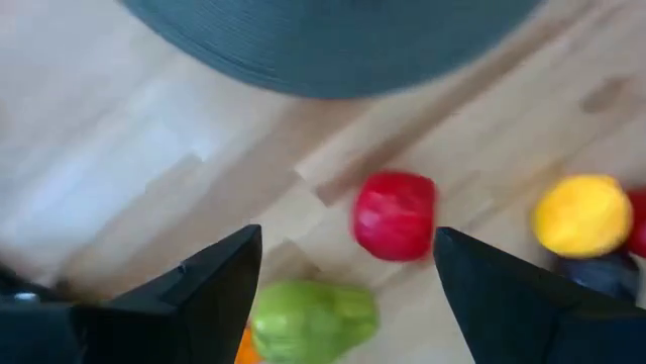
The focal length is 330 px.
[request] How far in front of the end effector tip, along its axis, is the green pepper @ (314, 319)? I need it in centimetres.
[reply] 9.4 centimetres
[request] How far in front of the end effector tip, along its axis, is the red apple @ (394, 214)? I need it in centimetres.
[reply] 9.5 centimetres
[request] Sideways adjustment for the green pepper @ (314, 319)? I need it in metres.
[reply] 0.018 metres to the left
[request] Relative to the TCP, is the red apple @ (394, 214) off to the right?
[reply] yes
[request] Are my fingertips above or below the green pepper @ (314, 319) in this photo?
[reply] above
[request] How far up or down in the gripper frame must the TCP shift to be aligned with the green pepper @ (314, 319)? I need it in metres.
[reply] 0.118 metres down
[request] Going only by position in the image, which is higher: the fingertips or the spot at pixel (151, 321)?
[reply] the fingertips
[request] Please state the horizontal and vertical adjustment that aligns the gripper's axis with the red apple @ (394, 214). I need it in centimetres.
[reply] 3.4 centimetres to the right, then 3.5 centimetres down
